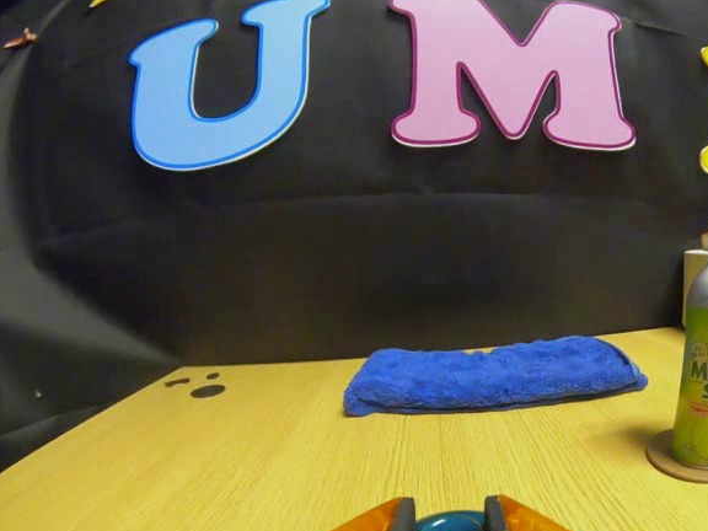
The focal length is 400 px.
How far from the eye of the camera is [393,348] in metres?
0.55

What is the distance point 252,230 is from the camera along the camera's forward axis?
543mm

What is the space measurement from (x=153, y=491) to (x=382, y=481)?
197mm

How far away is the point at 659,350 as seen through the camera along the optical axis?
393 millimetres

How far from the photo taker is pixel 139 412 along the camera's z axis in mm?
447

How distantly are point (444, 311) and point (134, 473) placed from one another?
44.1 cm

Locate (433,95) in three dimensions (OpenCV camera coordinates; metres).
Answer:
(0.089, -0.258, 0.469)

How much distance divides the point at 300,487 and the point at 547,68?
607mm

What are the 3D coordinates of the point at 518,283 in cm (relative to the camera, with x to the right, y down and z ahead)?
(22.1, 2.4, 49.9)

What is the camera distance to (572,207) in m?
0.47

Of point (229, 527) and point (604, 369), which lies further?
point (604, 369)

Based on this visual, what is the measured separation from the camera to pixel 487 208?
1.596ft

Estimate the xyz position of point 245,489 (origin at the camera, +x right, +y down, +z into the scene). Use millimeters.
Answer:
(-93, 182, 244)

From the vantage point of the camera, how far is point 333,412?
382mm

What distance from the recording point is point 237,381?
54.0cm

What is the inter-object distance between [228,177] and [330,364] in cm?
34.0

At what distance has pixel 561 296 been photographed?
1.616 feet

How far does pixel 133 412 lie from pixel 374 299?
0.39 meters

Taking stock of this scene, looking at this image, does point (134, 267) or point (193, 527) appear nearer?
point (193, 527)

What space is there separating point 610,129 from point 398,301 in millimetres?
405

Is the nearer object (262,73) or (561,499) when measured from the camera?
(561,499)

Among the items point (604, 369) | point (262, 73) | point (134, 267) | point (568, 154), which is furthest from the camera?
point (134, 267)

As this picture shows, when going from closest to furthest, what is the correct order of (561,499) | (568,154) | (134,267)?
1. (561,499)
2. (568,154)
3. (134,267)
